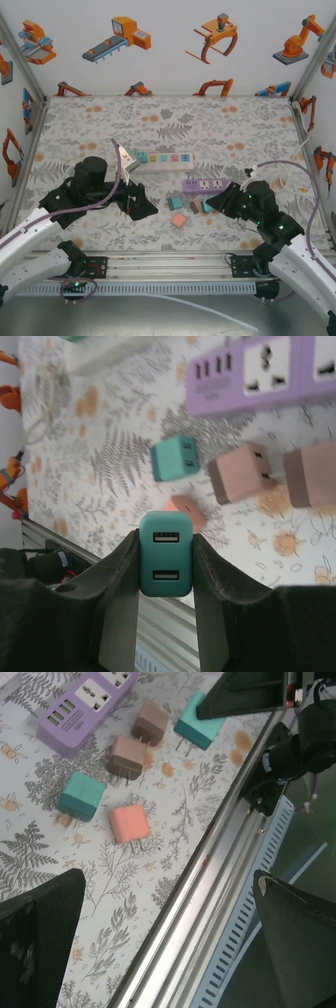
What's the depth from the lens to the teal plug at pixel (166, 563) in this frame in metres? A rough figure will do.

0.10 meters

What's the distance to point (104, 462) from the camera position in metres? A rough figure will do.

0.42 meters

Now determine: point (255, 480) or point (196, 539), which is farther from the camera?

point (255, 480)

